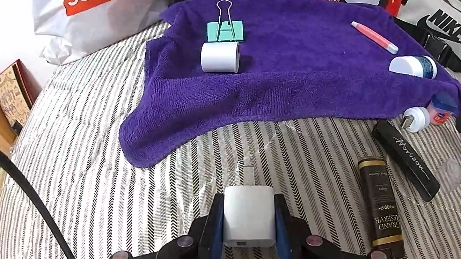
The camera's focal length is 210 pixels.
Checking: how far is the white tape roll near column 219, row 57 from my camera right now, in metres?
~0.173 m

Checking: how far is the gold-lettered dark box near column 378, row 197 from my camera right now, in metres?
~0.118 m

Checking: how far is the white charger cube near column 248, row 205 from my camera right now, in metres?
~0.103 m

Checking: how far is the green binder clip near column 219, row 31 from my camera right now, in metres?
~0.220 m

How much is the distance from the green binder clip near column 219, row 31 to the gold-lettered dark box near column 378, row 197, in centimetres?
~22.6 cm

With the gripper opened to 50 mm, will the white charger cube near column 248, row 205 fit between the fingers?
yes

